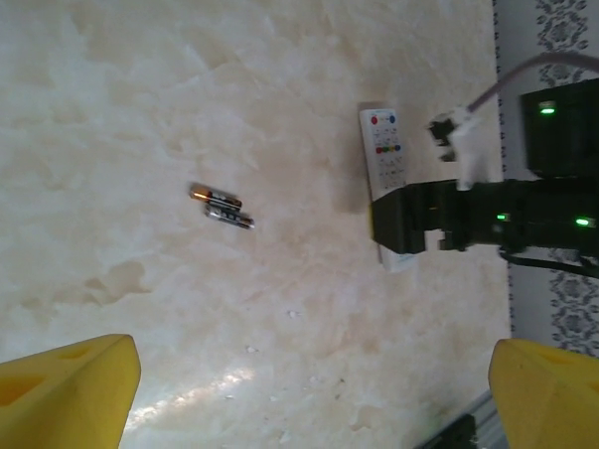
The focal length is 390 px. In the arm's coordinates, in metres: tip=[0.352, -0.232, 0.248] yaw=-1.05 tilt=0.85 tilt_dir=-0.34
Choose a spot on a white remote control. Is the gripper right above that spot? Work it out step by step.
White remote control: pixel (378, 123)
Going straight down, the gripper lands at: (94, 276)
Error right in the picture: about 0.267 m
Error up in the picture: about 0.152 m
Picture right, in the arm's axes = (cos(yaw), sin(yaw)) = (cos(-1.05), sin(-1.05)) = (0.498, -0.867)
Picture up, in the arm's axes = (-sin(yaw), cos(yaw)) = (0.867, 0.498)
Move = error right * picture right + error up * picture up = 0.267 * (0.498, -0.867) + 0.152 * (0.867, 0.498) = (0.265, -0.156) m
Goal = tip + move = (0.352, -0.232) + (0.265, -0.156) = (0.617, -0.388) m
Length of the move = sqrt(0.265^2 + (-0.156)^2) = 0.308 m
Lined up (within 0.02 m)? 0.308 >= 0.02, so no
